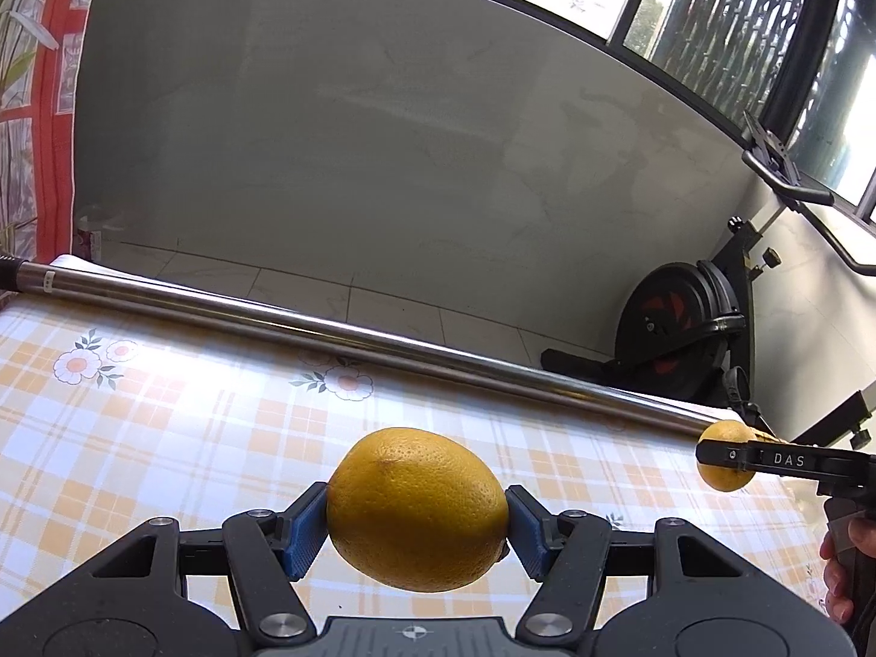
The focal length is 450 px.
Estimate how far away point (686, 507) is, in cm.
38.1
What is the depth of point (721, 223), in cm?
127.7
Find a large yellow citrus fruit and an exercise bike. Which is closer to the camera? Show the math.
Large yellow citrus fruit: pixel (415, 510), depth ≈ 12.0 cm
Exercise bike: pixel (683, 335), depth ≈ 110.2 cm
Compare the depths: 12.0 < 110.2
Closer to the camera: large yellow citrus fruit
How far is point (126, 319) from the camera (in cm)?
33.5
